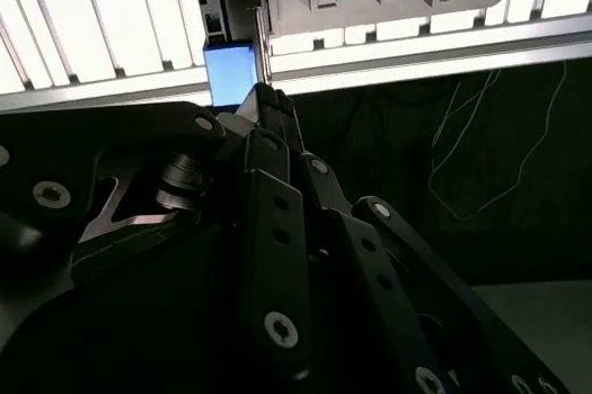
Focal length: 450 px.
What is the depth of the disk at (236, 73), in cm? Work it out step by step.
Physical size ~ 2.0 cm
Edges: (207, 77), (255, 71)
Size in the image = sqrt((255 - 207)**2 + (77 - 71)**2) = 48 px
Depth = focal length * physical size / size in the image = 450 * 2.0 / 48 = 18.8 cm
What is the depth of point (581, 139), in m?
1.347
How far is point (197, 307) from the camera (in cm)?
7.2
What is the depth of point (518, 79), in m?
1.239
